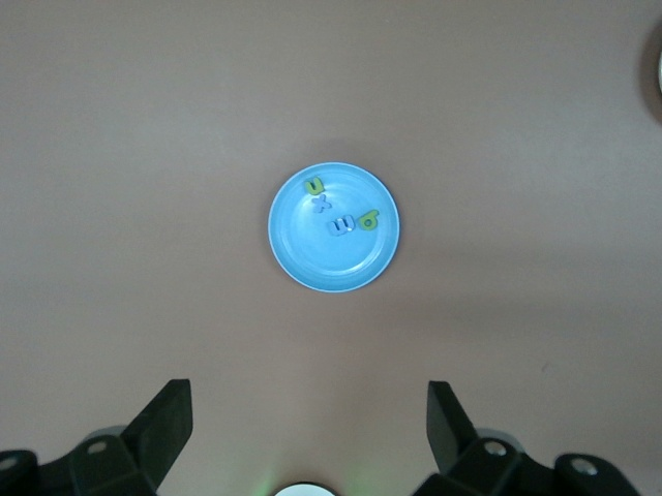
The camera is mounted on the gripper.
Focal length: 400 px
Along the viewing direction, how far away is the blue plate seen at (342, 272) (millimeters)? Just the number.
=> 638
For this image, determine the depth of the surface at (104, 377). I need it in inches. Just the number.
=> 27.3
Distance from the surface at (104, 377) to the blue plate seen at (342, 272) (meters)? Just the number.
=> 0.457
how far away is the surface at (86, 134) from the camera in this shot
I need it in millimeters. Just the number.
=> 626
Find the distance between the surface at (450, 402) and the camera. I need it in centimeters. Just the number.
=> 13.1
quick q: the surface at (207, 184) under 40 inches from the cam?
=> yes
